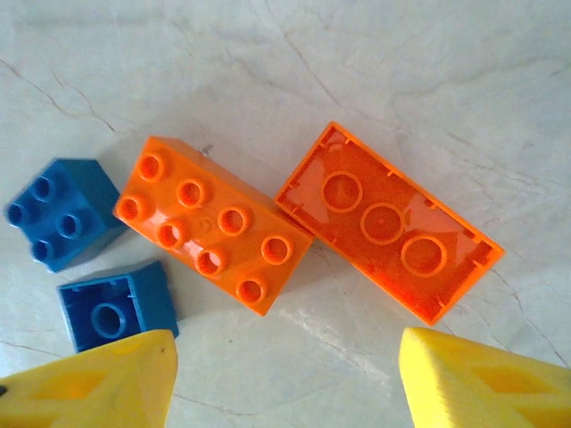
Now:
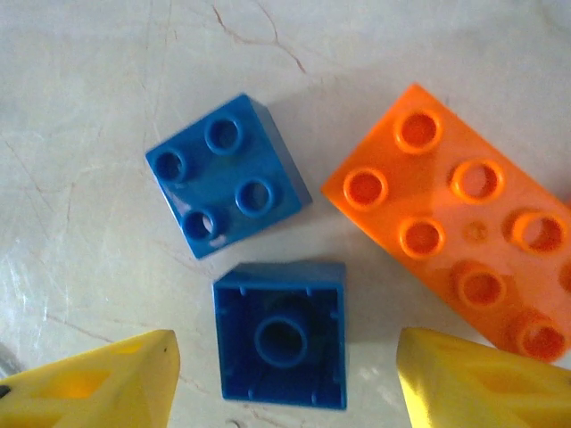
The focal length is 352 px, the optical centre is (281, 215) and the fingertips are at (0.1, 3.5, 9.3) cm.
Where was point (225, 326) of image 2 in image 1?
[72, 315]
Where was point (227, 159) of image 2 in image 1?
[51, 204]
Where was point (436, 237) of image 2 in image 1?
[177, 234]
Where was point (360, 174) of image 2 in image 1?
[126, 200]
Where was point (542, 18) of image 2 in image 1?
[247, 73]
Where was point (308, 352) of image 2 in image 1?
[128, 325]
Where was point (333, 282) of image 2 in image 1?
[127, 273]
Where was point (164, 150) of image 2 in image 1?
[11, 204]
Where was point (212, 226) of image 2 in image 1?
[51, 250]
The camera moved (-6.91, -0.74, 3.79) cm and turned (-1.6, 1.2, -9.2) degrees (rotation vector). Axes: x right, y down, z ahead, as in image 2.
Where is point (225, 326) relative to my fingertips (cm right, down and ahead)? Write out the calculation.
In image 1: (72, 315)
Lens distortion: small
Corrected for the turn = (72, 315) rotated by (1.6, -1.2, 9.2) degrees = (51, 270)
Disparity in x = 51 - 225 = -174 px
Pixels from centre = 51 - 281 = -230 px
Depth = (focal length * move right - pixels from centre * move ahead) / disparity = (352 * (-6.91) - (-230) * 3.79) / (-174) = (-2432.32 - (-871.7)) / (-174) = -1560.62 / (-174) = 9.0 cm
Right of the camera = (x - centre x) * depth / focal length = (225 - 281) * 9.0 / 352 = -1.4 cm
Down from the camera = (y - centre y) * depth / focal length = (326 - 215) * 9.0 / 352 = 2.8 cm
Offset = (right, down, depth) - fingertips = (-1.4, 2.8, 9.0) - (0.1, 3.5, 9.3) = (-1.5, -0.7, -0.3) cm
Would closing now pinch that exact spot? yes
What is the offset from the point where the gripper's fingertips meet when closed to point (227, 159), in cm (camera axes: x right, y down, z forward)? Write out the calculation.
In image 1: (51, 204)
Lens distortion: small
Corrected for the turn = (51, 204) rotated by (1.6, -1.2, 9.2) degrees = (45, 156)
Disparity in x = 45 - 227 = -182 px
Pixels from centre = 45 - 281 = -236 px
Depth = (focal length * move right - pixels from centre * move ahead) / disparity = (352 * (-6.91) - (-236) * 3.79) / (-182) = (-2432.32 - (-894.44)) / (-182) = -1537.88 / (-182) = 8.4 cm
Right of the camera = (x - centre x) * depth / focal length = (227 - 281) * 8.4 / 352 = -1.3 cm
Down from the camera = (y - centre y) * depth / focal length = (159 - 215) * 8.4 / 352 = -1.3 cm
Offset = (right, down, depth) - fingertips = (-1.3, -1.3, 8.4) - (0.1, 3.5, 9.3) = (-1.4, -4.8, -0.9) cm
Would closing now pinch that exact spot? no
